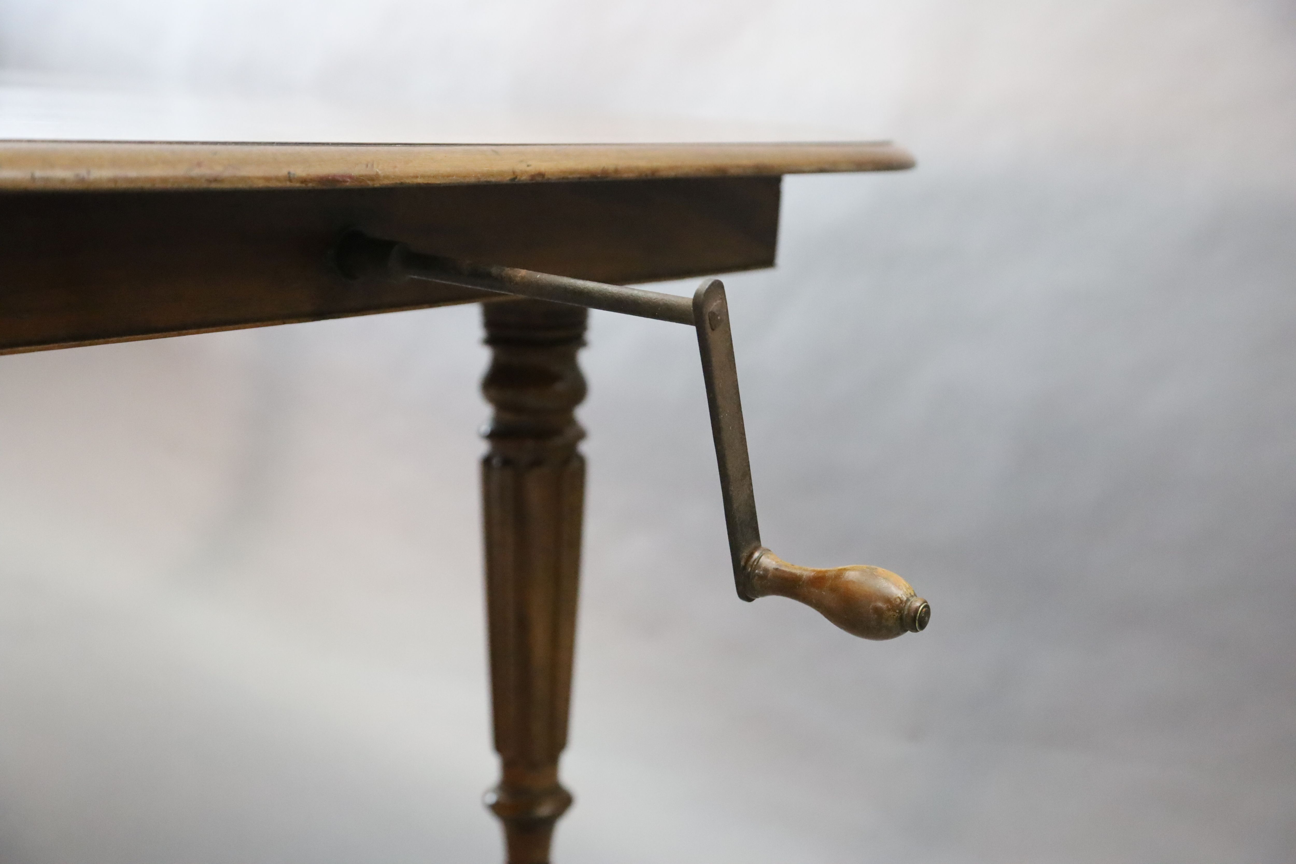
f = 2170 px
Question: Figure out the length of the wooden crank knob seen at (843, 595).
[a] 146 millimeters
[b] 232 millimeters
[c] 92 millimeters
Answer: c

Question: What gripper opening do I need for the wooden crank knob seen at (843, 595)?
[a] 54 millimeters
[b] 101 millimeters
[c] 29 millimeters
Answer: c

Question: Taking depth into account, what's the distance between the wooden crank knob seen at (843, 595) and the crank handle shaft seen at (716, 345)?
[a] 142 millimeters
[b] 67 millimeters
Answer: a

